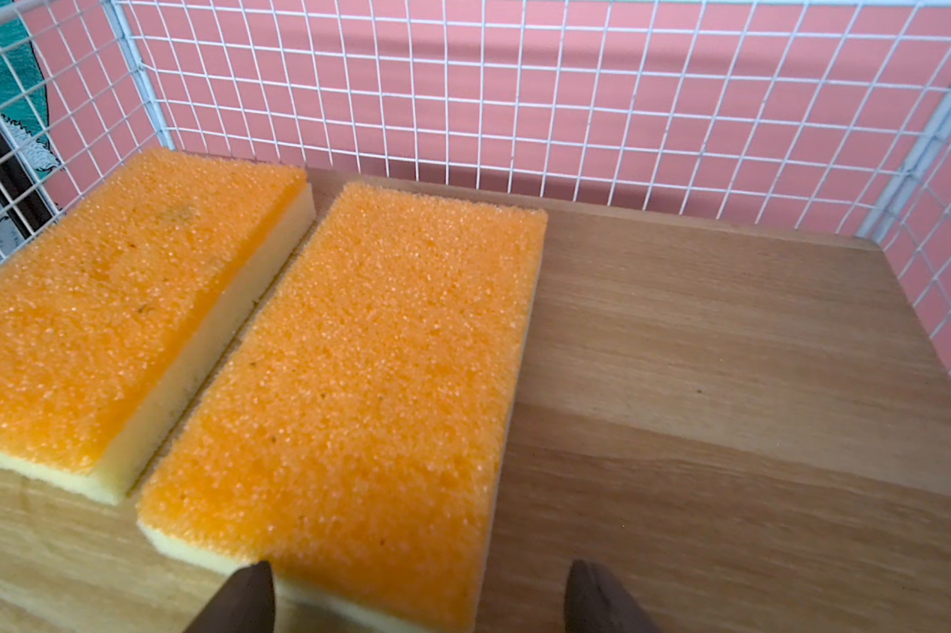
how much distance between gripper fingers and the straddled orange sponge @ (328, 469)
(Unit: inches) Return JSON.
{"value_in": 1.1}
